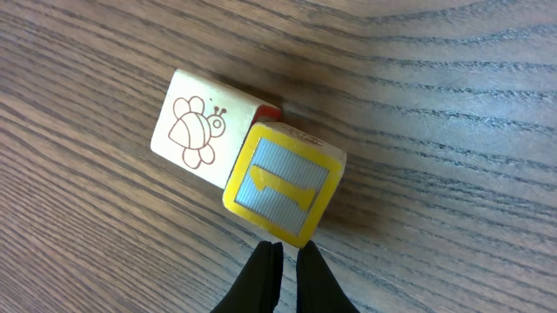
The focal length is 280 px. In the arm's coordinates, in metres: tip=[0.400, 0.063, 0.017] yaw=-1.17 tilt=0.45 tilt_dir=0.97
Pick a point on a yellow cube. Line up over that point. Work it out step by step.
Yellow cube: at (283, 184)
Where the gripper would land: (290, 234)
Error right in the image ~ 0.005 m, ignoring height (the point only appears left of the landing spot because of the viewpoint)
Error up in the image ~ 0.026 m
Image right, in the arm's axes = (cos(yaw), sin(yaw)) = (cos(-1.17), sin(-1.17)) = (0.390, -0.921)
Image up, in the arm's axes = (-sin(yaw), cos(yaw)) = (0.921, 0.390)
Move = error right * image right + error up * image up = 0.005 * (0.390, -0.921) + 0.026 * (0.921, 0.390) = (0.026, 0.006) m
Goal = tip + move = (0.400, 0.063) + (0.026, 0.006) = (0.426, 0.069) m
Length of the move = sqrt(0.026**2 + 0.006**2) = 0.027 m
Lined up before the move (within 0.02 m)? 0.027 >= 0.02, so no
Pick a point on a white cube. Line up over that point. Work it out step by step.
White cube: at (193, 130)
Where the gripper would land: (290, 234)
Error right in the image ~ -0.025 m
Error up in the image ~ 0.042 m
Image right, in the arm's axes = (cos(yaw), sin(yaw)) = (cos(-1.17), sin(-1.17)) = (0.390, -0.921)
Image up, in the arm's axes = (-sin(yaw), cos(yaw)) = (0.921, 0.390)
Move = error right * image right + error up * image up = -0.025 * (0.390, -0.921) + 0.042 * (0.921, 0.390) = (0.029, 0.039) m
Goal = tip + move = (0.400, 0.063) + (0.029, 0.039) = (0.429, 0.102) m
Length of the move = sqrt(0.029**2 + 0.039**2) = 0.049 m
Lined up before the move (within 0.02 m)? 0.049 >= 0.02, so no
